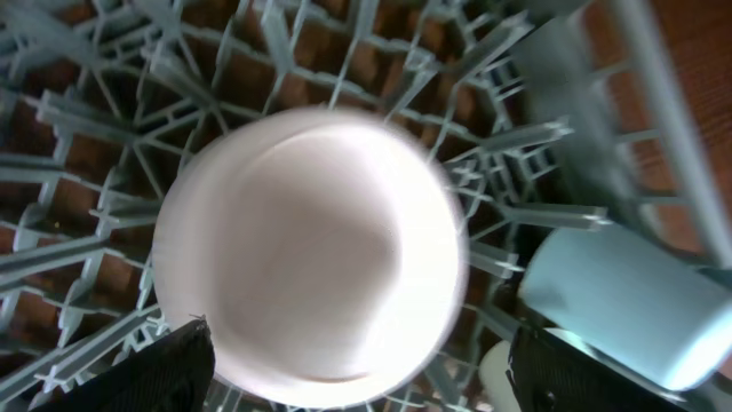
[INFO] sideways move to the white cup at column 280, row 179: Left: 3.1 cm.
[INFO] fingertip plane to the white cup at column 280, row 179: 5.8 cm.
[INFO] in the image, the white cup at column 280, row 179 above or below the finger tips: Above.
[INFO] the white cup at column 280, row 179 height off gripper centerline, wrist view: Up: 2.2 cm.
